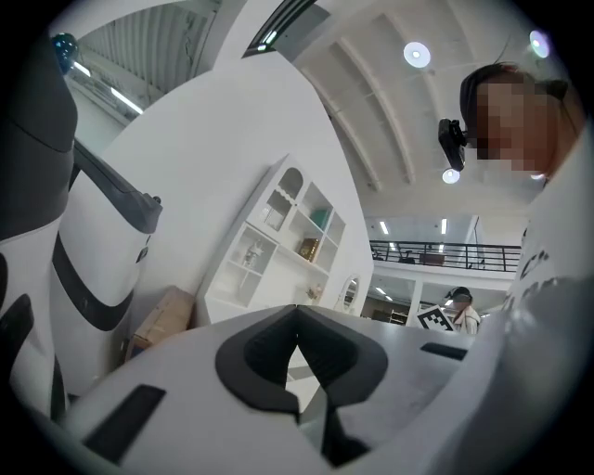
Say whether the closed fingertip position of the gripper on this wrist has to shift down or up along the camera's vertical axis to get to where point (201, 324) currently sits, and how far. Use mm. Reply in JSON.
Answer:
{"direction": "down", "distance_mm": 359}

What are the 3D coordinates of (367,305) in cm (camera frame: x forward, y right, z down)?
(708.0, 406.8, 390.5)

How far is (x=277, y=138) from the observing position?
4.098 ft

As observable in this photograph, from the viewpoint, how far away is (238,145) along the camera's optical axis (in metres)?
1.00

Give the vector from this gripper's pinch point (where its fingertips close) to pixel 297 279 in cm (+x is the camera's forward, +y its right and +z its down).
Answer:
(134.9, 0.8, 39.6)

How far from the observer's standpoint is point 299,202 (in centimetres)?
111.4

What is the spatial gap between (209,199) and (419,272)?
5.40 meters

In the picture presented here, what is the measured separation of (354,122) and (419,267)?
542.7cm

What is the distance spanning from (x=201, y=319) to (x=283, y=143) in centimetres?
160.6

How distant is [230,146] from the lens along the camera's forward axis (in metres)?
0.97

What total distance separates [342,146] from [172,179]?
5877 mm

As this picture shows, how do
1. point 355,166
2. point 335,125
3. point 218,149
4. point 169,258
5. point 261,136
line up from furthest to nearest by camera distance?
point 355,166 → point 335,125 → point 261,136 → point 218,149 → point 169,258

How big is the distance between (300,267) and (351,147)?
18.025ft

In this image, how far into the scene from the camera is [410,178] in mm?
4713

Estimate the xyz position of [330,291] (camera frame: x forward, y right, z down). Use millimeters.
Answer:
(1849, 485, 754)

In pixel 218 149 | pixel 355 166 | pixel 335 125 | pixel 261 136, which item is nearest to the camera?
pixel 218 149

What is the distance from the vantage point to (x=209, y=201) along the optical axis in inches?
35.61

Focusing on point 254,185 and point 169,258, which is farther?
point 254,185

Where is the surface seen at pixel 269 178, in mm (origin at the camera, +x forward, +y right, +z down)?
(1003, -198, -447)

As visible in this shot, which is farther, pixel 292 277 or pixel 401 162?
pixel 401 162

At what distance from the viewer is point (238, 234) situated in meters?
0.83

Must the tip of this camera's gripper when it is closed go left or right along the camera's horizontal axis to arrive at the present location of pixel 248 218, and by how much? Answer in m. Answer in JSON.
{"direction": "left", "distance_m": 0.308}

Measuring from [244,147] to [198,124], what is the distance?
0.43 m

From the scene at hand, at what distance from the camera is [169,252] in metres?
0.74

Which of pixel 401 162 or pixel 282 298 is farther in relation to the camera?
pixel 401 162

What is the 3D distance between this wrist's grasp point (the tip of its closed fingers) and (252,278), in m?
0.99

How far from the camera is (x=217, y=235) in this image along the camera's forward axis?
95.2cm
